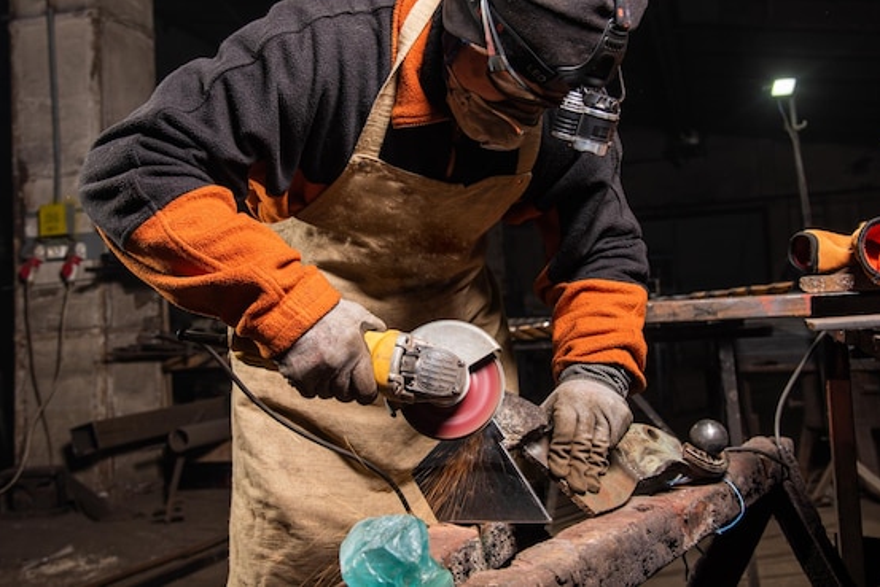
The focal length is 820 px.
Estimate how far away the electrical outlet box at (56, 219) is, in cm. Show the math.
Endpoints: (37, 220), (74, 220)
Physical span ≈ 25.4 cm
Span in pixels = 74 − 37 = 37 px
Depth = focal length × physical span ÷ span in pixels = 820 × 25.4 ÷ 37 = 562.9 cm
